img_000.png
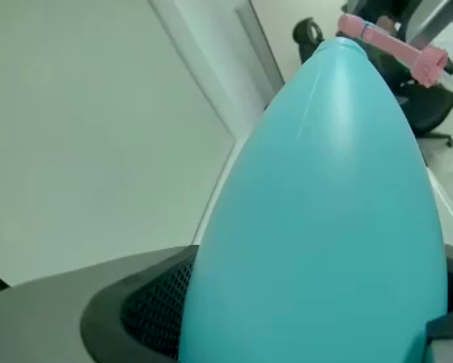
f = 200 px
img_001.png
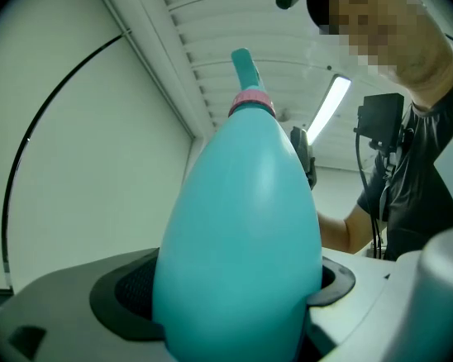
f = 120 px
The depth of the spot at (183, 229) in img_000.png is 1.4 m.
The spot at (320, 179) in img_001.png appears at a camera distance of 2.6 m.
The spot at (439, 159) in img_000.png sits 0.9 m from the camera.
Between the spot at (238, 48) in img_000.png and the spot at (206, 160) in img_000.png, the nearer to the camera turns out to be the spot at (206, 160) in img_000.png.
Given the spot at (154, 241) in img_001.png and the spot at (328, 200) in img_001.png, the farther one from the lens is the spot at (328, 200) in img_001.png.
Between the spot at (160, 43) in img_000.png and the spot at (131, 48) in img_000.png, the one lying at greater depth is the spot at (160, 43) in img_000.png.
